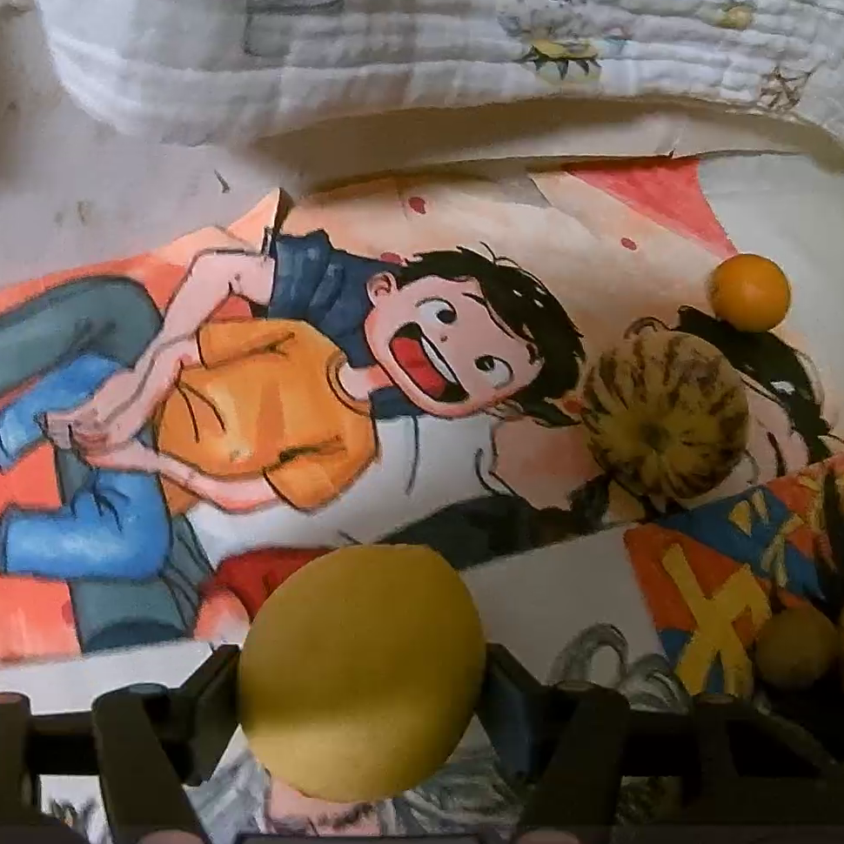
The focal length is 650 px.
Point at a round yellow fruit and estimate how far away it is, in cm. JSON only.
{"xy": [360, 671], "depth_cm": 11.9}
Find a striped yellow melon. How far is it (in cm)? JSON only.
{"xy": [665, 416], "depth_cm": 16.2}
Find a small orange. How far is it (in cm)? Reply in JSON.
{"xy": [750, 294], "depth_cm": 21.0}
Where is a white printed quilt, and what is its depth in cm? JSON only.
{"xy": [441, 5], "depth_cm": 12.3}
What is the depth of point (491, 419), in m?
0.205
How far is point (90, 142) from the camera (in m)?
0.172
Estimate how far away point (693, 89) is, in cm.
17.9
